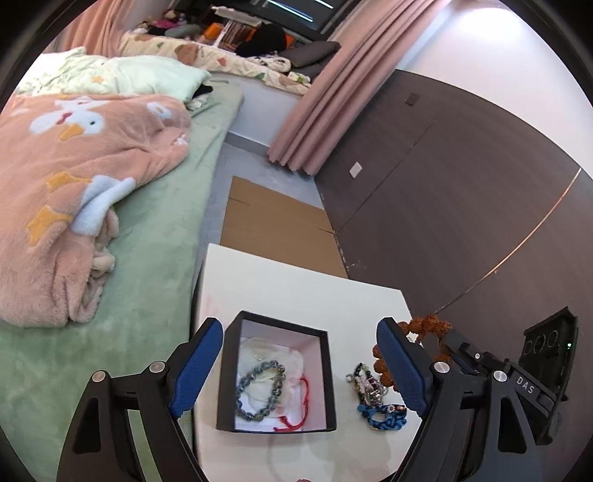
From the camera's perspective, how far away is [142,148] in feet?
1.047

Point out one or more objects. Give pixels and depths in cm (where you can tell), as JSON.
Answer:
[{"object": "black square cardboard box", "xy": [277, 375], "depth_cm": 23.7}, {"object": "grey-green beaded bracelet", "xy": [261, 389]}, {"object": "red cord bracelet", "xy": [300, 408]}, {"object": "white counter", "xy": [296, 292], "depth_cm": 34.4}]

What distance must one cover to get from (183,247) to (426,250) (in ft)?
2.832

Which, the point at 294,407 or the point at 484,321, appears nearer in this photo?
the point at 294,407

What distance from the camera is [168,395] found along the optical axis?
0.194 ft

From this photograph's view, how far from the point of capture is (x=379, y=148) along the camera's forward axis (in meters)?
1.194

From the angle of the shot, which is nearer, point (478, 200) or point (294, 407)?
point (294, 407)

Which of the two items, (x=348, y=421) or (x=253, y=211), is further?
(x=253, y=211)

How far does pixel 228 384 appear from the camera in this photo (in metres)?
0.169

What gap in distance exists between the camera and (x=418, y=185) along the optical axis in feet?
2.995

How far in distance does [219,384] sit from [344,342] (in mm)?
201

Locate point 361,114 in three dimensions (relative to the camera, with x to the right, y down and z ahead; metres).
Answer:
(0.472, -1.072, 1.416)

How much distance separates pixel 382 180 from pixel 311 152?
2.205 feet

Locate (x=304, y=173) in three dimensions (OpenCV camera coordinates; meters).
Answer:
(0.052, -0.701, 1.814)

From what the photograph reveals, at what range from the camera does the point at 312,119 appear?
1317 mm

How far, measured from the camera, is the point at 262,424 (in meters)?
0.190

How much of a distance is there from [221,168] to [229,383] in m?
1.335

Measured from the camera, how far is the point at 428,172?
86.6 cm
